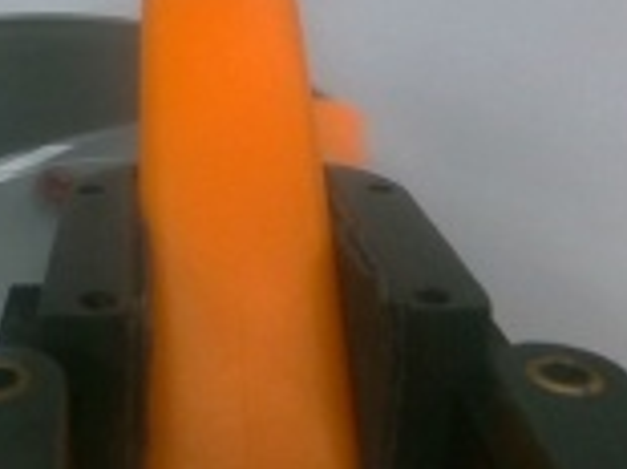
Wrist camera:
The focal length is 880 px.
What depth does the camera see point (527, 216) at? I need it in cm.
19.7
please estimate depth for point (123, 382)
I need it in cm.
7.6
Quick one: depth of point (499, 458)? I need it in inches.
2.8
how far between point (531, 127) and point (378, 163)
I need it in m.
0.037
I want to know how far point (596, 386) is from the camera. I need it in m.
0.074
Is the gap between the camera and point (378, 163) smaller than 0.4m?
yes
